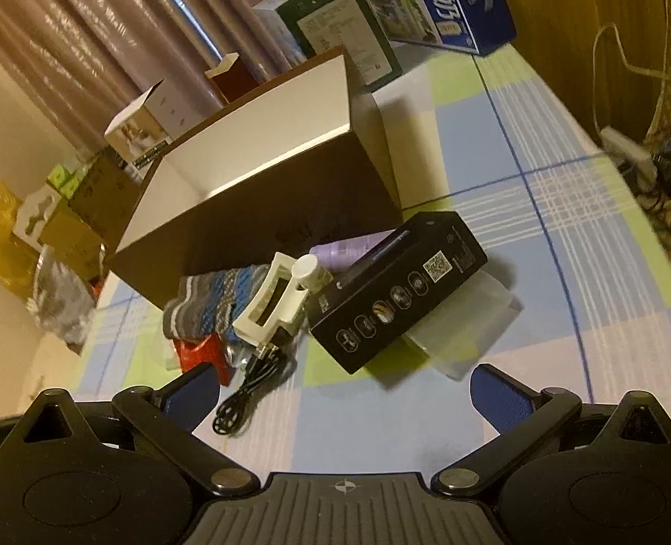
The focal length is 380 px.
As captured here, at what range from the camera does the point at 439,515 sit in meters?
0.048

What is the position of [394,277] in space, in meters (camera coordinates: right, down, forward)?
(0.038, 0.003, 0.252)

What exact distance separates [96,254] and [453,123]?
131.7 cm

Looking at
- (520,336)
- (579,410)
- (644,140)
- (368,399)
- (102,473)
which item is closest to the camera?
(102,473)

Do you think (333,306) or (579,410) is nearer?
(579,410)

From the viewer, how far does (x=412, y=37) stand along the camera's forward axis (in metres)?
0.605

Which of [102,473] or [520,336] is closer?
[102,473]

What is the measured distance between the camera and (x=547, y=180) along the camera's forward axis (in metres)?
0.316

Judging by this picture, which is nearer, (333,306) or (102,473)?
(102,473)

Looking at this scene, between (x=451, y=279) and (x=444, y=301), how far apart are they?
0.016m

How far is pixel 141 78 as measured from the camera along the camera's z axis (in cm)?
142.5

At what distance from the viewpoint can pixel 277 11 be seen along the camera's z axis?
448mm

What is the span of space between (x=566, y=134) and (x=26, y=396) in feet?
6.578

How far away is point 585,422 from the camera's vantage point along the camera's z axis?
72mm

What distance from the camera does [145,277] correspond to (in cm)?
43.0

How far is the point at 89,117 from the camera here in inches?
63.97

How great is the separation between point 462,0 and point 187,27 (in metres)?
1.291

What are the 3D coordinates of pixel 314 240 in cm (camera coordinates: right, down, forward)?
(-2.1, -3.2, 39.1)

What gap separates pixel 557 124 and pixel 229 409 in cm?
43.8

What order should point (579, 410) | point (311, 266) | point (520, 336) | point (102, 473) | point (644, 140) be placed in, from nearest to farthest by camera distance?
point (102, 473), point (579, 410), point (520, 336), point (311, 266), point (644, 140)

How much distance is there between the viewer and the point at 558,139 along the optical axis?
33.5 centimetres

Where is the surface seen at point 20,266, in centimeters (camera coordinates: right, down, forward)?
(-138.9, -2.8, 129.0)

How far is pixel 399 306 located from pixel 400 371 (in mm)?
60
